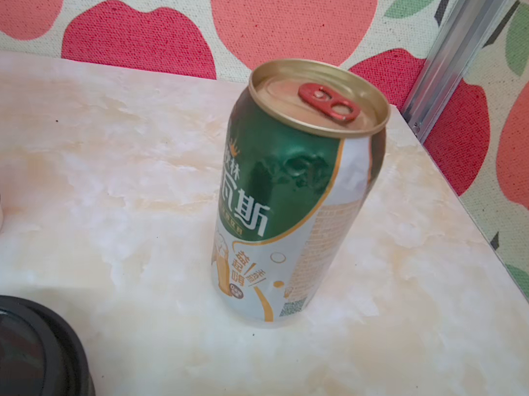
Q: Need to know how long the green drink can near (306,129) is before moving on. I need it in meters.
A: Roughly 0.117 m at its longest.
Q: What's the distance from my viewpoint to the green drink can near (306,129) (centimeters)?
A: Roughly 10.9 cm from the viewpoint.
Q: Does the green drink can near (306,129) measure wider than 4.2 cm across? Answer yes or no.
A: Yes
